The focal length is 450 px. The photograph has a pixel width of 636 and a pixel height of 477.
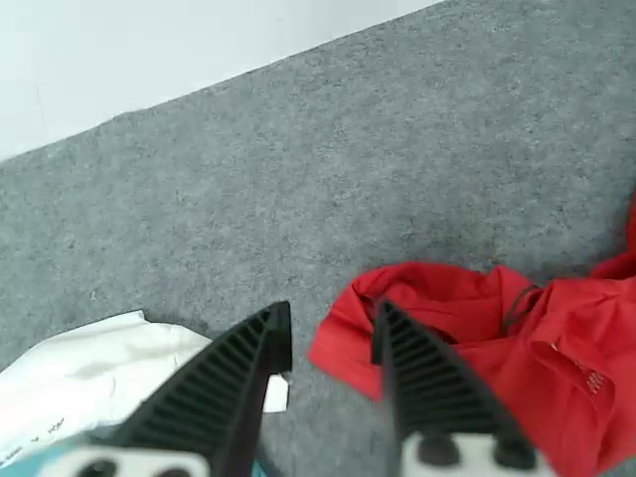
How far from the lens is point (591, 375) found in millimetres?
241

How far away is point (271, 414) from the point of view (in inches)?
11.52

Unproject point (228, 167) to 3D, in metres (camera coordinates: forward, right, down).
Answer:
(0.389, -0.076, -0.063)

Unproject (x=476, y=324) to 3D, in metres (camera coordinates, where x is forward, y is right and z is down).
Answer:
(0.272, 0.097, 0.051)

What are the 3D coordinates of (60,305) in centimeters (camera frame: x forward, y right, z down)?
(35.5, -20.2, 5.1)

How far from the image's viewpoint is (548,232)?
0.315 metres

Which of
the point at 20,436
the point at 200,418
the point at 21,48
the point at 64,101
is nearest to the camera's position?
the point at 200,418

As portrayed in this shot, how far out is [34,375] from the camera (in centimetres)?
27.9

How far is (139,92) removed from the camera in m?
0.431

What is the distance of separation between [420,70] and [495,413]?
0.369m

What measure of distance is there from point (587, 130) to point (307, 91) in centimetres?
23.2

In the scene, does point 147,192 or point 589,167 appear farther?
point 147,192

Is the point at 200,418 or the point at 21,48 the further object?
the point at 21,48

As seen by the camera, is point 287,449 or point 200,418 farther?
point 287,449

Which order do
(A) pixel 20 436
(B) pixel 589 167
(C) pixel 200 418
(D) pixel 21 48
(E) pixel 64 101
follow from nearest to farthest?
(C) pixel 200 418
(A) pixel 20 436
(B) pixel 589 167
(D) pixel 21 48
(E) pixel 64 101

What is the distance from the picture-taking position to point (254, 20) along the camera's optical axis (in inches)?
15.90

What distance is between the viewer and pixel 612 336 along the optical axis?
23.7 cm

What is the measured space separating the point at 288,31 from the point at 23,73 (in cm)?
23.4

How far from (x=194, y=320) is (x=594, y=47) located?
0.395 meters

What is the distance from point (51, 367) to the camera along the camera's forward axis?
28.0 centimetres

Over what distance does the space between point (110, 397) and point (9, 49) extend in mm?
300

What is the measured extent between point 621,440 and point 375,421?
13.2 cm

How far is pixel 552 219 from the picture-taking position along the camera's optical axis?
12.53 inches
